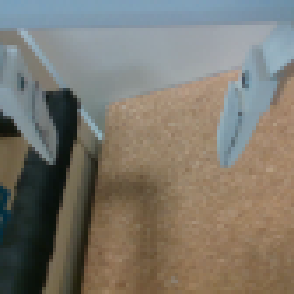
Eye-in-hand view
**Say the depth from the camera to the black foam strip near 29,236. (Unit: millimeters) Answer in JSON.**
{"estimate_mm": 216}

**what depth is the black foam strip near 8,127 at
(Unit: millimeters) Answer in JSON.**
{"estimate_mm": 314}

